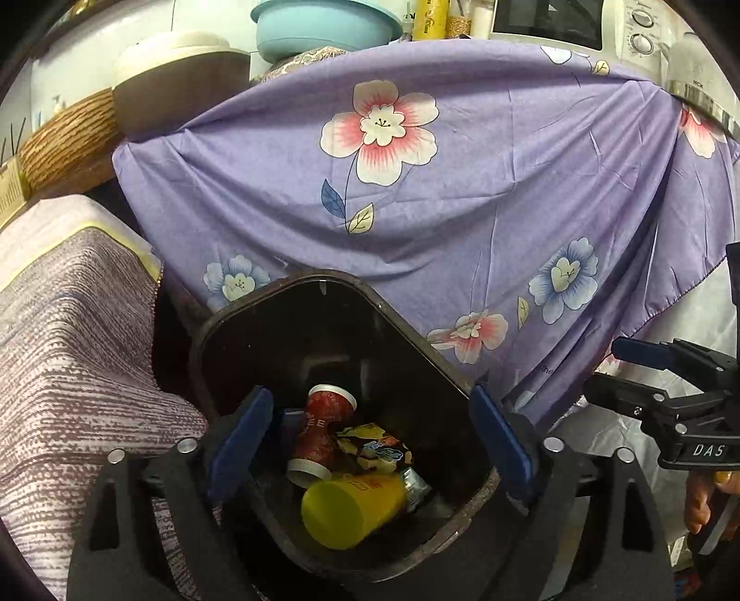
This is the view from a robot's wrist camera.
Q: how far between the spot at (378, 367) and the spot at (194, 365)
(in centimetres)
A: 22.3
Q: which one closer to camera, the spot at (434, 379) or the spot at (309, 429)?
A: spot at (434, 379)
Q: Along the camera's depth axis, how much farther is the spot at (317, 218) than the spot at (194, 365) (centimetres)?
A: 15.1
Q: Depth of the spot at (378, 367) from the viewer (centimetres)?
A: 36.3
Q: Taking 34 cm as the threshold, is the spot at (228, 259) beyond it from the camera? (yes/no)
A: yes
